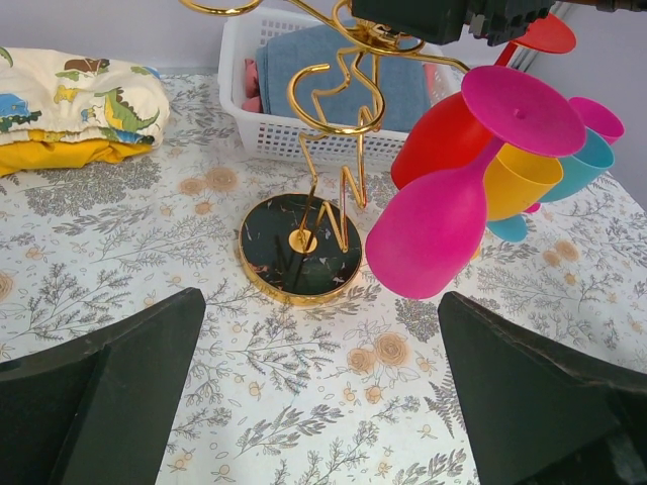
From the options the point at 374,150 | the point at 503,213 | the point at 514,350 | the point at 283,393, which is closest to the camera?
the point at 514,350

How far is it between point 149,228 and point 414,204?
0.333m

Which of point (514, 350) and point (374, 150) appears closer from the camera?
point (514, 350)

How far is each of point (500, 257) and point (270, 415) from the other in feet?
1.289

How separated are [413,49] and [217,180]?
34.6cm

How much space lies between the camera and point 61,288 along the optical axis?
40.8cm

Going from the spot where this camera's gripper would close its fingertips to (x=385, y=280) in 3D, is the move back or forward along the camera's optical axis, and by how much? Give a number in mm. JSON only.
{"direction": "forward", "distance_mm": 178}

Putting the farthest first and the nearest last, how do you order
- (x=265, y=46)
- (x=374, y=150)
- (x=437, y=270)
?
(x=265, y=46) → (x=374, y=150) → (x=437, y=270)

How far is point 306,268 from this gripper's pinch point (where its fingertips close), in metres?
0.317

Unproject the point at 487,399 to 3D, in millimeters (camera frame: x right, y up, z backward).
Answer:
(44, -41, -105)

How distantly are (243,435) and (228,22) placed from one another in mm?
539

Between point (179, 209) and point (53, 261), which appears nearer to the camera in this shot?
point (53, 261)

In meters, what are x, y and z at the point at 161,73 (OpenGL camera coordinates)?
(-0.272, 0.288, -0.644)

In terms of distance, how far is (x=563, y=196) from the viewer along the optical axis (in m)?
0.509

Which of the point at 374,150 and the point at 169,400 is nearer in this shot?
the point at 169,400

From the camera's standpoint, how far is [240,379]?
400 millimetres

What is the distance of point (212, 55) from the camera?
0.670 m

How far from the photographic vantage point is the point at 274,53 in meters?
0.573

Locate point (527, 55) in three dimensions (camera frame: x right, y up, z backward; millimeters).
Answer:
(478, 457, -923)

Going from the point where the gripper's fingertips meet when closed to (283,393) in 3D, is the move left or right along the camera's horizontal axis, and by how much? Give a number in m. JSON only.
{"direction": "left", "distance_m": 0.040}

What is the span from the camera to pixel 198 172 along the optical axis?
1.750 feet

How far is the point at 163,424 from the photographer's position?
11.5 cm

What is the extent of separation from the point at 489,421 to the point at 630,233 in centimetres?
74.9

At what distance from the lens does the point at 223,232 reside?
1.608 ft

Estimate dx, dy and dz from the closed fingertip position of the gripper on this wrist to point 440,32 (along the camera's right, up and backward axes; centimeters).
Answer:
(6.4, 13.3, -5.8)

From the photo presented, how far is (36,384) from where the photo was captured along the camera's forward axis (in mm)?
65

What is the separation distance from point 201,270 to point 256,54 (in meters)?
0.345
